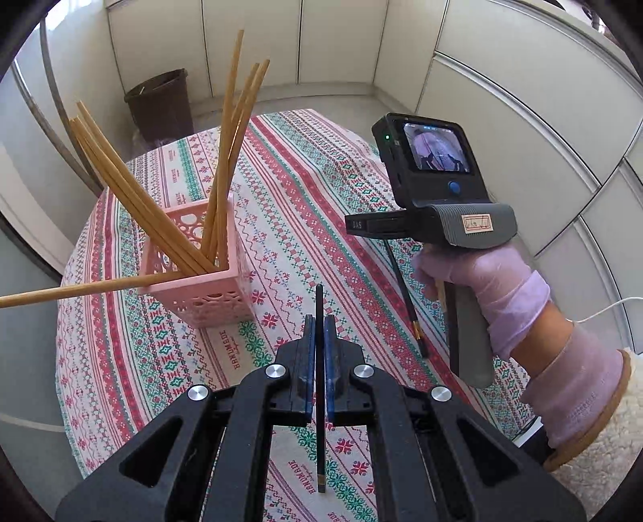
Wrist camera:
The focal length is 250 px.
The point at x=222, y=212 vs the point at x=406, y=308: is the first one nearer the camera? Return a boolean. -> True
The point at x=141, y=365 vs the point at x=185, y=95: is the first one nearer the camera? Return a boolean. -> True
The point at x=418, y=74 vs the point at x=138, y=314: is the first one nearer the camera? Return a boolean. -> False
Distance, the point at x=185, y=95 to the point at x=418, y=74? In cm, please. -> 91.7
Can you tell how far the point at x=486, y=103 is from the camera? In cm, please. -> 52.4
